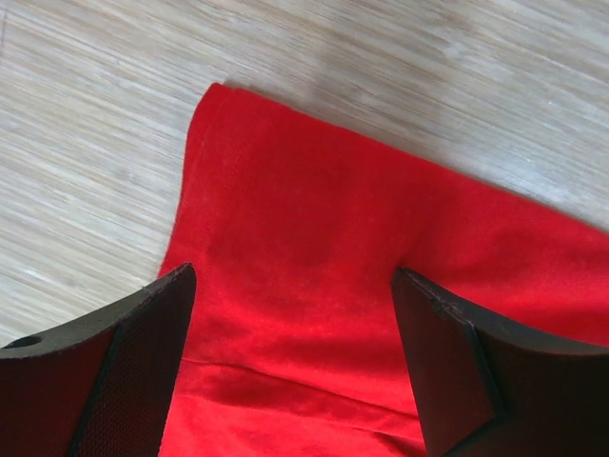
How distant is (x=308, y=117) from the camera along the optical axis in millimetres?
132

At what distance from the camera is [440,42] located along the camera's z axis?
117 millimetres

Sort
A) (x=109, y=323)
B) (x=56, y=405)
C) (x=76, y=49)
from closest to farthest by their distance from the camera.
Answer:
(x=56, y=405)
(x=109, y=323)
(x=76, y=49)

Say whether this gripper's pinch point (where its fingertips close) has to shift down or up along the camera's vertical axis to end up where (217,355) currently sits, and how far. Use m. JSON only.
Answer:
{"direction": "down", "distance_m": 0.041}

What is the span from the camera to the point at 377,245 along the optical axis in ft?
0.48

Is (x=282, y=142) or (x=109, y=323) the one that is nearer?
(x=109, y=323)

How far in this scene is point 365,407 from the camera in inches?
7.02

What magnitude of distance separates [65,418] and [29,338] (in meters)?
0.02

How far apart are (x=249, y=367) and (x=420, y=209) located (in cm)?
10.8

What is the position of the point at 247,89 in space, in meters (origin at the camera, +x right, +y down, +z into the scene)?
(-0.021, -0.050, 0.133)

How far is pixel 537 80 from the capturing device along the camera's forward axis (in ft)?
0.38

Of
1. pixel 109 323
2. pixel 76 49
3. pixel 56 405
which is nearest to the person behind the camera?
pixel 56 405

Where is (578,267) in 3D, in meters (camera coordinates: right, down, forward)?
(0.101, 0.013, 0.136)

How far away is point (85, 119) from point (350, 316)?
136 mm

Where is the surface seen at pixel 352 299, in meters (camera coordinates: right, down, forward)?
(0.020, 0.029, 0.158)

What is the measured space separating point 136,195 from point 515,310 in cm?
16.2

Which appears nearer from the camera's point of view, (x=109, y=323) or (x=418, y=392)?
(x=109, y=323)

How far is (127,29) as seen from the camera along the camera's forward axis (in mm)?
132

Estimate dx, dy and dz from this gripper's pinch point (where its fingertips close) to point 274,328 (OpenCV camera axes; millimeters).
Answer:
(-10, 26, 18)

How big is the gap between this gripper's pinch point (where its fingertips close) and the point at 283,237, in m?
0.02

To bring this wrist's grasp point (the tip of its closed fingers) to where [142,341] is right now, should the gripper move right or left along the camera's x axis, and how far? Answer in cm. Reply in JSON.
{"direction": "left", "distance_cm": 4.0}

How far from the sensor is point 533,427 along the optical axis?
0.07m

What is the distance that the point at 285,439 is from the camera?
19.4 centimetres

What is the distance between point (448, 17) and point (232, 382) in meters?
0.17

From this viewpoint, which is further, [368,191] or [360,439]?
[360,439]

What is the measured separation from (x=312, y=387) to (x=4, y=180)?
0.560ft

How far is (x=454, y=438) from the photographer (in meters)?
0.09
